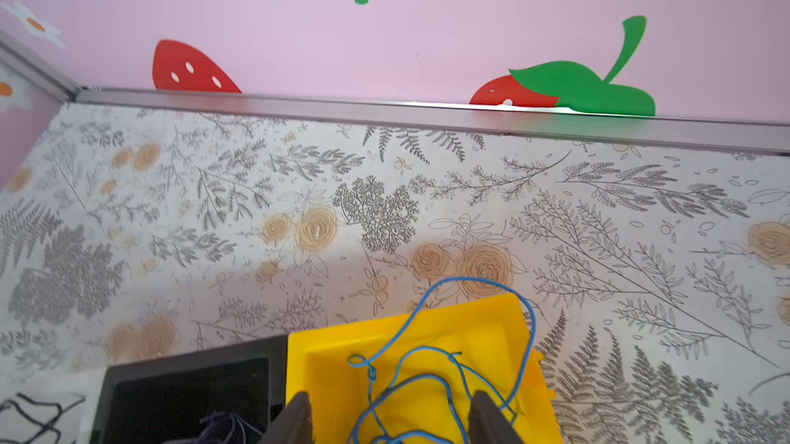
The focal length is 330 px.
Estimate how much forward motion is left before the fingertips come level with the yellow bin at (323,345). [inches]
2.5 inches.
